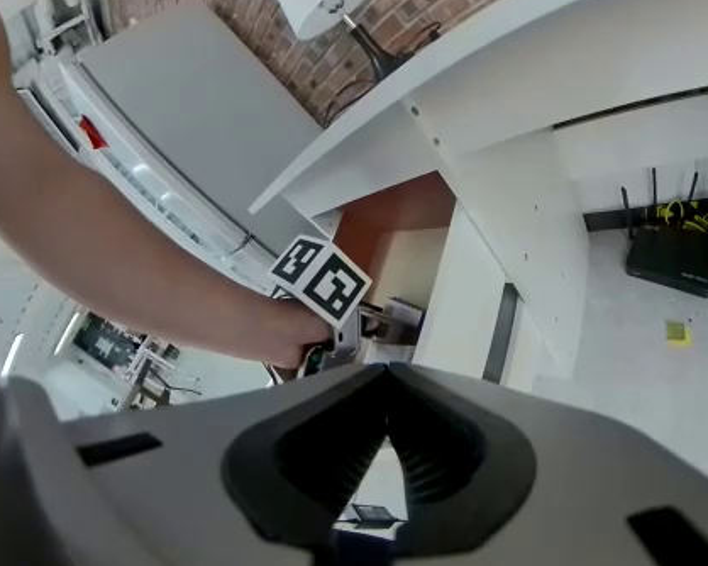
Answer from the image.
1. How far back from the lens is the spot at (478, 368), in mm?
286
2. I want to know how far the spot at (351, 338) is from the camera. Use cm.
26.6
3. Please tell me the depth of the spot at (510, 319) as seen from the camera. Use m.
0.332
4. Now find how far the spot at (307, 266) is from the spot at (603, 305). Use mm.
768
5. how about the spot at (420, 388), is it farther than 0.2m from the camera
no
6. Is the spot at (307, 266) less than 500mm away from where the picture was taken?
yes
